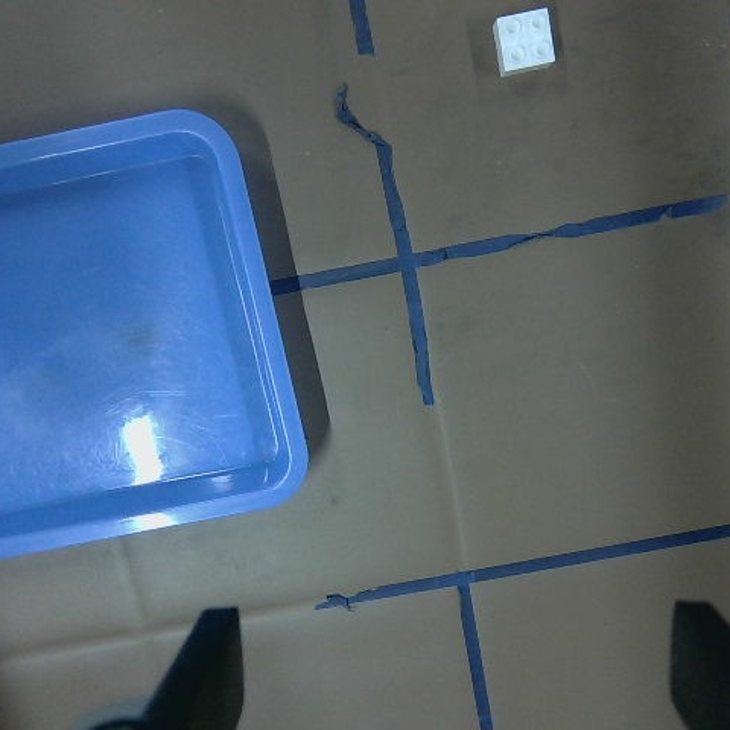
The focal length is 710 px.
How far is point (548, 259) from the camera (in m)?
0.48
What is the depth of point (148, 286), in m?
0.48
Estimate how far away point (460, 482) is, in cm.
51.5
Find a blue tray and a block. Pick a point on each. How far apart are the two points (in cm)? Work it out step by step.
Blue tray: pixel (101, 387), depth ≈ 49.5 cm
Block: pixel (523, 34), depth ≈ 43.1 cm
Offset in the image plane ≈ 35.8 cm
Depth offset = 49.5 − 43.1 = 6.4 cm
Straight-line distance = √(offset in the image plane² + depth offset²) = √(35.8² + 6.4²) = 36.4 cm
